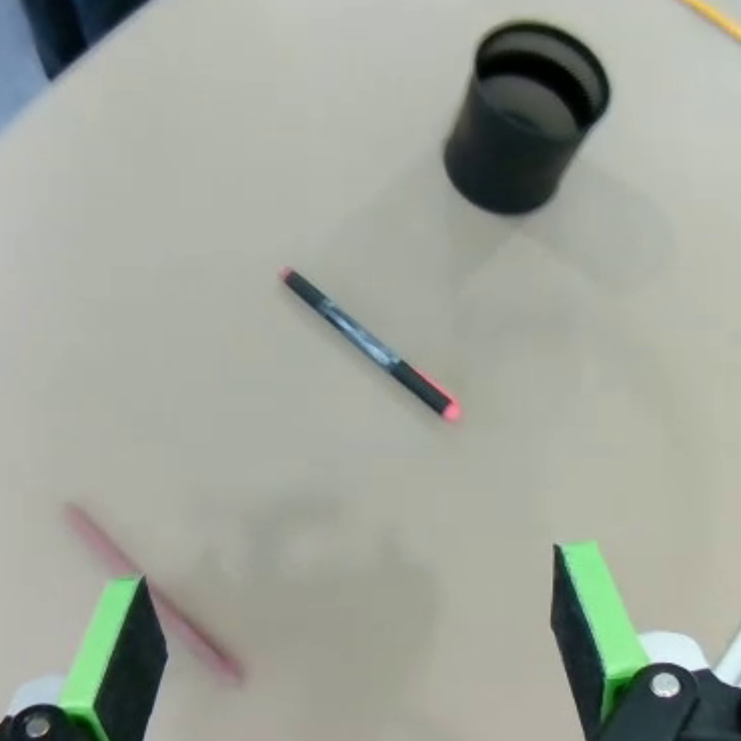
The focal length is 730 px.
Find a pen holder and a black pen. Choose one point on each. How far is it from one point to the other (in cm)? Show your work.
Pen holder: pixel (537, 91), depth ≈ 43.3 cm
Black pen: pixel (297, 283), depth ≈ 44.3 cm
Gap in the image plane ≈ 19.9 cm
Depth gap = 44.3 − 43.3 = 1.0 cm
Distance = √(gap in the image plane² + depth gap²) = √(19.9² + 1.0²) = 19.9 cm
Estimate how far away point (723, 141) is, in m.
0.494
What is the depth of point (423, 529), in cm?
42.0
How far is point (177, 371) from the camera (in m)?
0.434
